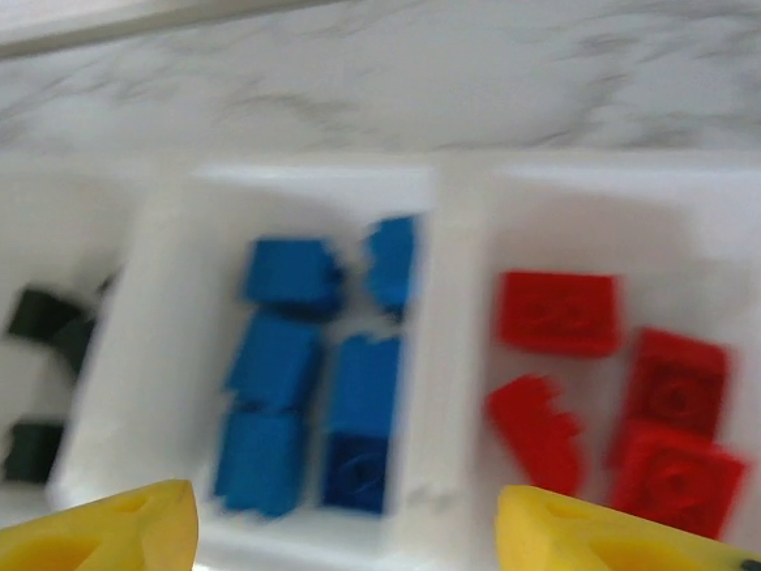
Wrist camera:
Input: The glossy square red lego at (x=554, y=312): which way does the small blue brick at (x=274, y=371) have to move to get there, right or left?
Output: Right.
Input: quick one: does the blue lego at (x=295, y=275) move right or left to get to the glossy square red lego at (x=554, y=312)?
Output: Right.
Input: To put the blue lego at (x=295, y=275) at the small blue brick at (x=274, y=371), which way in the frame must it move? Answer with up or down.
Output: Down.
